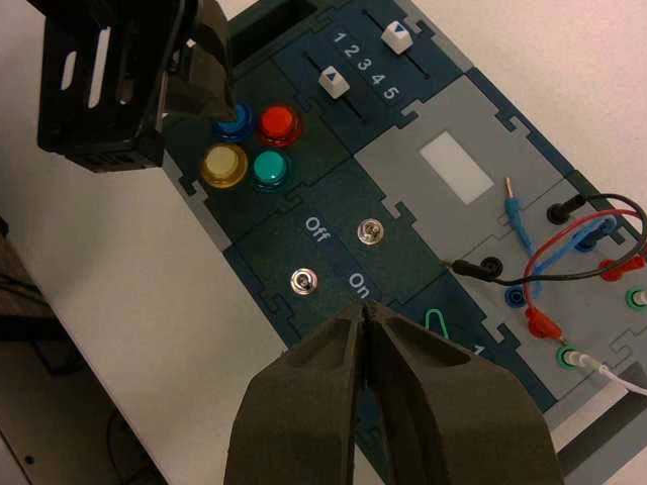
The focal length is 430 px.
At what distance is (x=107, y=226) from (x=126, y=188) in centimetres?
3.8

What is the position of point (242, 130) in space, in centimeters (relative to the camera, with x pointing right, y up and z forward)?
(-5.5, 7.6, 29.6)

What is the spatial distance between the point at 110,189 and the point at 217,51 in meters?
0.222

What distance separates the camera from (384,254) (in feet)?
0.891

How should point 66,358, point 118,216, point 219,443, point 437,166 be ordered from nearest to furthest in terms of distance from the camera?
point 437,166 → point 219,443 → point 118,216 → point 66,358

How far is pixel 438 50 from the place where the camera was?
298 mm

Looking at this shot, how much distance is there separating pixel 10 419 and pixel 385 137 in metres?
0.481

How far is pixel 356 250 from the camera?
0.900 feet

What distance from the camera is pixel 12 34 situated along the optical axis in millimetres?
450

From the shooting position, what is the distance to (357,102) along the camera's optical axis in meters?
0.296

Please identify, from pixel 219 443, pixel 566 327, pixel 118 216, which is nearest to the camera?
pixel 566 327

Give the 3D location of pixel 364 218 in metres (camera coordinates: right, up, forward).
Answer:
(0.027, 0.015, 0.278)

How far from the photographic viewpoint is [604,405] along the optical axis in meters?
0.274

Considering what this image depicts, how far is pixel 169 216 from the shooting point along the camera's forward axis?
1.255 feet

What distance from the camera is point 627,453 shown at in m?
0.234

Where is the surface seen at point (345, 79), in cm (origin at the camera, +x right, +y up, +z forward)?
(1.6, 11.4, 30.1)

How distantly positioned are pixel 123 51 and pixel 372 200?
16.1 centimetres

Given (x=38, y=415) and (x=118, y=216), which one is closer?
(x=118, y=216)

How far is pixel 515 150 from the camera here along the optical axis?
0.907ft

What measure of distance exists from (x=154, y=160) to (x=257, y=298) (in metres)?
0.115

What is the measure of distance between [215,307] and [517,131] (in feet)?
0.866

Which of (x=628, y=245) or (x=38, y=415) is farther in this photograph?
(x=38, y=415)

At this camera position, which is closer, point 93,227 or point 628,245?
point 628,245
